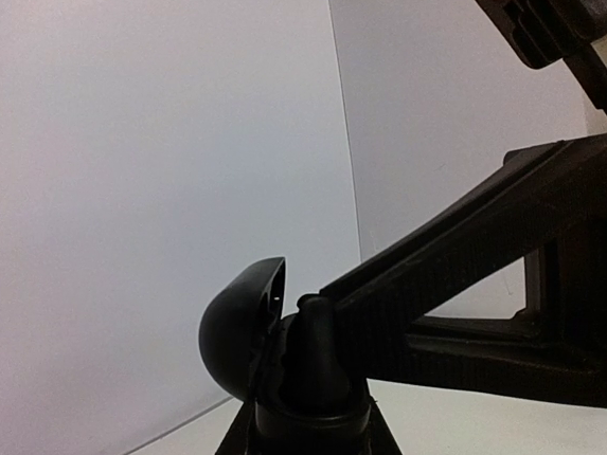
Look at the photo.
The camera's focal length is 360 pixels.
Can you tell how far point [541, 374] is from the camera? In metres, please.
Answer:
Approx. 0.063 metres.
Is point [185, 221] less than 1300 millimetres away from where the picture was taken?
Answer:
Yes.
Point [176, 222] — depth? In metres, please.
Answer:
Approx. 0.576 metres.
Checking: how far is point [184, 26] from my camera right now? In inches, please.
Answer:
Approx. 21.8 inches.
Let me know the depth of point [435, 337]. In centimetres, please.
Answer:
Approx. 7.9 centimetres.
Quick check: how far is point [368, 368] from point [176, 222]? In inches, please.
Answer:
Approx. 21.9 inches.
